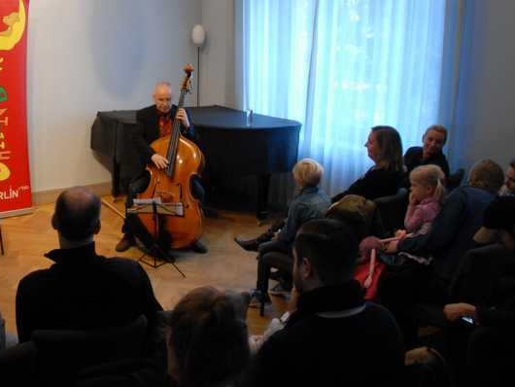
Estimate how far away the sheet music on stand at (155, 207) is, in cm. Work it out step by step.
Edge pixels: (128, 209), (184, 213)
True size ≈ 38.2 cm
Apparent size = √((184 - 128)² + (213 - 209)²) = 56 px
Focal length ≈ 570 px
Distance = focal length × true size / apparent size = 570 × 38.2 / 56 = 388.8 cm
